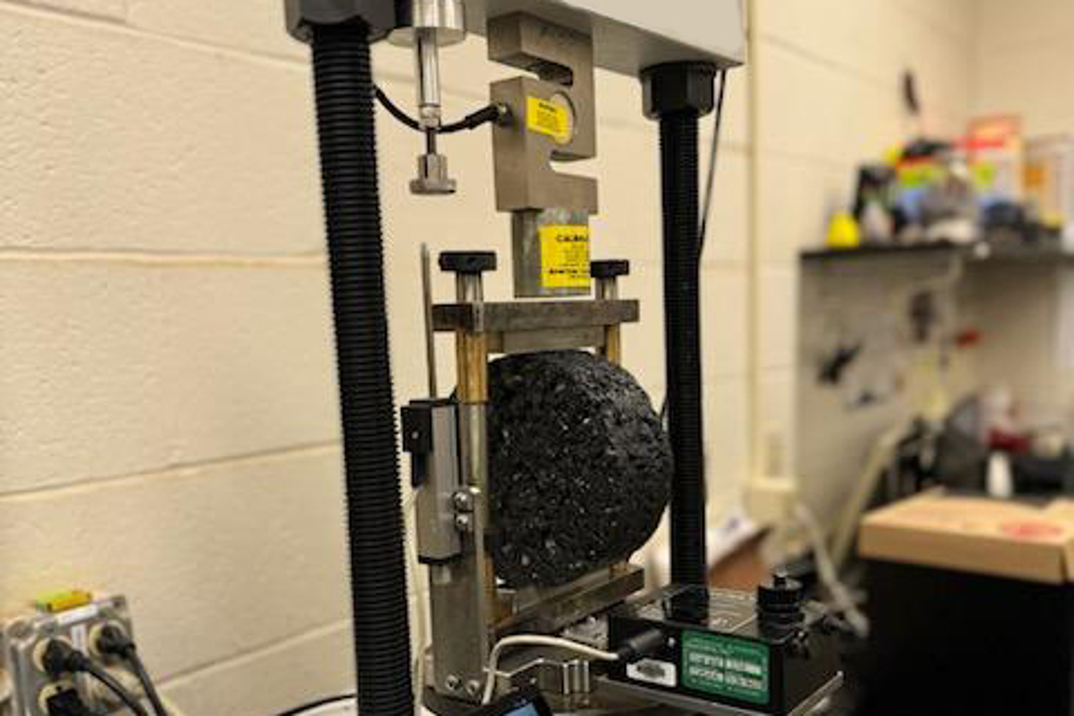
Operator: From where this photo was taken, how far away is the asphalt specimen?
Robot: From where the picture was taken, the asphalt specimen is about 83.0 cm away.
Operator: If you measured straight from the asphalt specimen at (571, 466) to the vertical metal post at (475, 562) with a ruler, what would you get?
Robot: The distance of the asphalt specimen at (571, 466) from the vertical metal post at (475, 562) is about 8.7 cm.
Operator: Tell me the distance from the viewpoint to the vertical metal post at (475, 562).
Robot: In this image, the depth of the vertical metal post at (475, 562) is roughly 82.7 cm.
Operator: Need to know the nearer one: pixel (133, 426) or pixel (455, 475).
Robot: For pixel (133, 426) versus pixel (455, 475), closer to the camera is pixel (455, 475).
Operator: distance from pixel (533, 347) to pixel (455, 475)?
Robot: Pixel (455, 475) lies at a distance from pixel (533, 347) of about 10.7 cm.
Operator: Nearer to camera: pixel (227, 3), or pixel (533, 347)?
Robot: Comparing how far pixel (227, 3) and pixel (533, 347) are from the camera, the nearer is pixel (533, 347).
